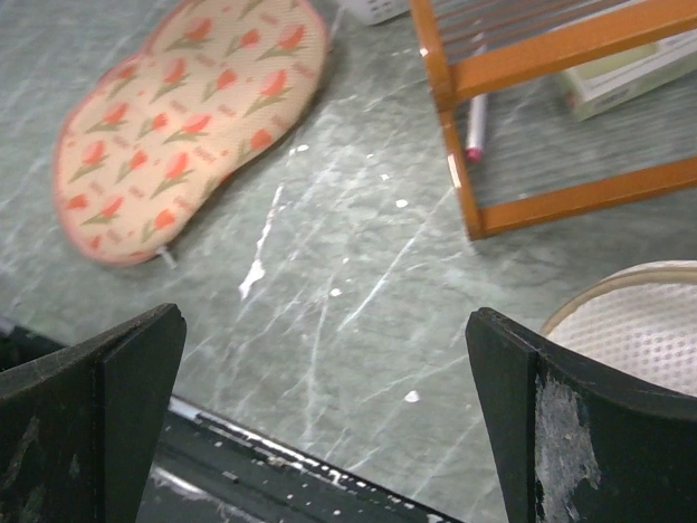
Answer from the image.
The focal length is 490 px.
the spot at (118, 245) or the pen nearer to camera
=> The pen
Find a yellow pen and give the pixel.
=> No yellow pen in view
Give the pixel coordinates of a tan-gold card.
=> Can't see any tan-gold card
